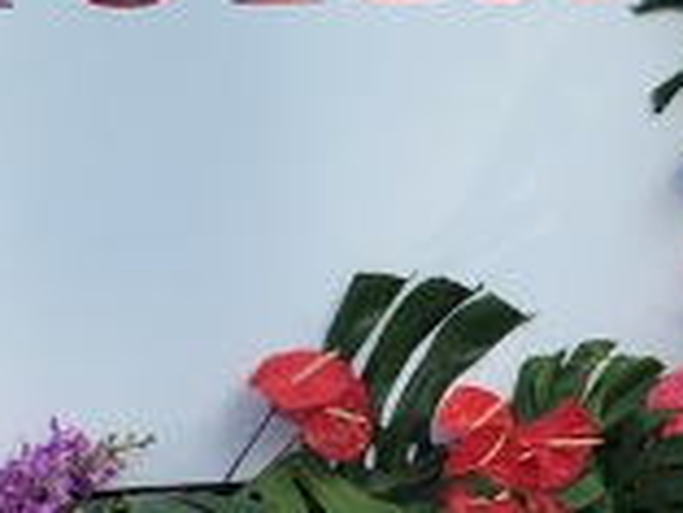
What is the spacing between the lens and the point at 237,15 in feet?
10.9

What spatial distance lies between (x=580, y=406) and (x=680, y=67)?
469mm

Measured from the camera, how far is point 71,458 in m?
3.29

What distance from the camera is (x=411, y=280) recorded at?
3383 millimetres

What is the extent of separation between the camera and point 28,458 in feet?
10.8

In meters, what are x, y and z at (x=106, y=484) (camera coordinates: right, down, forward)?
(-0.30, 0.29, 3.34)

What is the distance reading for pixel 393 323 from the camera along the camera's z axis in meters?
3.35

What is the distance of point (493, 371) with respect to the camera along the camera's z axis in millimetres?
3424

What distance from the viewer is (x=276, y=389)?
3.31m

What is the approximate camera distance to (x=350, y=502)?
330 cm

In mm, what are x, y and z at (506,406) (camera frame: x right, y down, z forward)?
(214, 194, 3364)

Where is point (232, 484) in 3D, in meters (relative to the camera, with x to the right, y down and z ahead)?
(-0.14, 0.30, 3.38)

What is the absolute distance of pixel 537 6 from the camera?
338 centimetres

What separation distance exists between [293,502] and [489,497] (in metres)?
0.25
